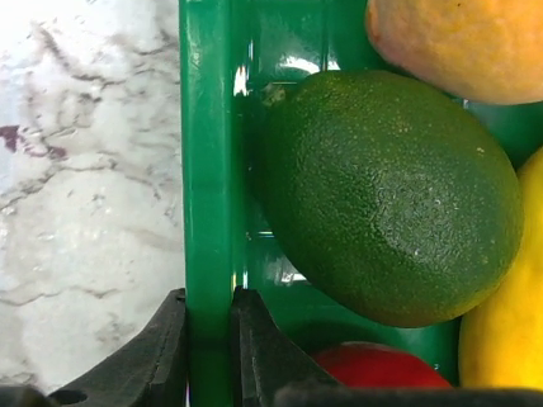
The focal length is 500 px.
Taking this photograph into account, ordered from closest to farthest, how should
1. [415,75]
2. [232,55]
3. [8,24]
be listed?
[232,55], [415,75], [8,24]

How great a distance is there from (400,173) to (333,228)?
0.068ft

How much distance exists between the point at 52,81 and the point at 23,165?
31mm

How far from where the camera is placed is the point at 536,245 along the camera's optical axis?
144 mm

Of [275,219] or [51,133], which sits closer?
[275,219]

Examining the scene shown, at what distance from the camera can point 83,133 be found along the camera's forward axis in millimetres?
173

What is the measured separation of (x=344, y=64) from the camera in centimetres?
16.9

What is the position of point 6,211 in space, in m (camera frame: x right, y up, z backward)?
(-0.096, -0.003, -0.174)

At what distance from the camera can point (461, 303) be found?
131 millimetres

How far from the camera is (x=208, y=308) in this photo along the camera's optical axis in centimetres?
12.2

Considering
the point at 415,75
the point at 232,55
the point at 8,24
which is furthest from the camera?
the point at 8,24

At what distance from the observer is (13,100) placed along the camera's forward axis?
6.62 inches

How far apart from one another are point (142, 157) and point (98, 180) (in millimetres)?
18

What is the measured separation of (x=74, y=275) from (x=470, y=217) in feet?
0.450

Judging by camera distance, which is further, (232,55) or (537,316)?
(537,316)

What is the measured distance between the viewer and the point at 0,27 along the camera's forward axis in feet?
0.537

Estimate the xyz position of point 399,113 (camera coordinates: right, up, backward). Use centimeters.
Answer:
(3.1, 2.2, -12.5)

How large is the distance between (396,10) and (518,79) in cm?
3.5

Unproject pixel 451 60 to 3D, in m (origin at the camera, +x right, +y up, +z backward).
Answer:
(0.044, 0.035, -0.128)

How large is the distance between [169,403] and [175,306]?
0.145 feet

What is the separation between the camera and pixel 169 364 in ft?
0.284

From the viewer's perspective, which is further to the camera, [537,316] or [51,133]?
[51,133]

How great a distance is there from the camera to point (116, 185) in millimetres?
178
